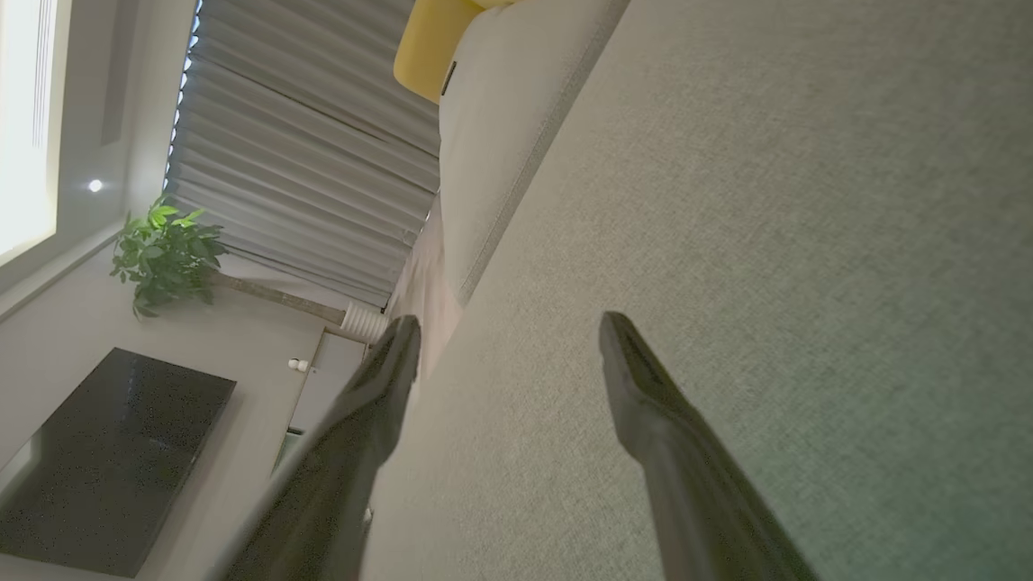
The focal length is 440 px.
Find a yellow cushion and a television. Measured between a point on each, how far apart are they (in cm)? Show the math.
Yellow cushion: pixel (444, 12), depth ≈ 251.9 cm
Television: pixel (72, 507), depth ≈ 189.3 cm
Difference across the image ≈ 302.9 cm
Depth difference = 251.9 − 189.3 = 62.6 cm
Straight-line distance = √(difference across the image² + depth difference²) = √(302.9² + 62.6²) = 309.3 cm
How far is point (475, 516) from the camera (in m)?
0.277
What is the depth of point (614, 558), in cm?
17.5
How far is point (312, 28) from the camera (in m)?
3.245
